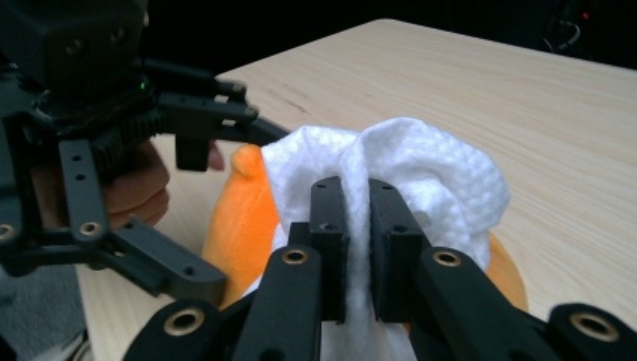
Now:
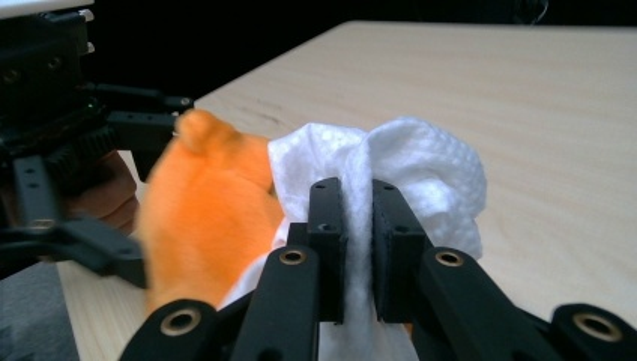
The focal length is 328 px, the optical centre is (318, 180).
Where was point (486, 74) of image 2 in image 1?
[519, 98]
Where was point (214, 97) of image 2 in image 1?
[240, 74]
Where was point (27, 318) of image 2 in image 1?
hidden
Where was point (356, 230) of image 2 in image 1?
moved
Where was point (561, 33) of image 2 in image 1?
[600, 69]
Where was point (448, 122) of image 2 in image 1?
[477, 142]
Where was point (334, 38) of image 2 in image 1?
[367, 33]
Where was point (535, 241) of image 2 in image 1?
[554, 278]
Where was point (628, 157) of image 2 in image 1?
out of view
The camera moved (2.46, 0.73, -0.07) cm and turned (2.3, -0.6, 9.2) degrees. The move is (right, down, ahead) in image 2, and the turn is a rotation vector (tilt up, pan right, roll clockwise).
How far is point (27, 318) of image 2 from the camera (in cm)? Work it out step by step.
In image 1: hidden, so can't triangulate
Depth ~ 114.7 cm
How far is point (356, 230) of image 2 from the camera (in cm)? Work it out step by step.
In image 1: it moved, so can't triangulate
Depth ~ 8.6 cm
